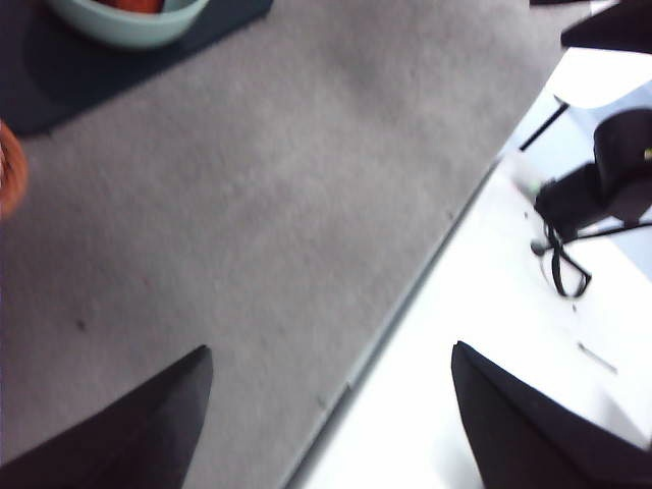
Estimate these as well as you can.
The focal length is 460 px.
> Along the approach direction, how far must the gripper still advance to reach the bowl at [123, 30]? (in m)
0.218m.
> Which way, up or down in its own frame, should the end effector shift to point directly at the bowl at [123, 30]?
Up.
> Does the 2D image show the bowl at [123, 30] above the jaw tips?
Yes.
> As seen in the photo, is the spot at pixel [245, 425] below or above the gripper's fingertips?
Below.
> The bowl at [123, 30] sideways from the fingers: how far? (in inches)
5.3in left.
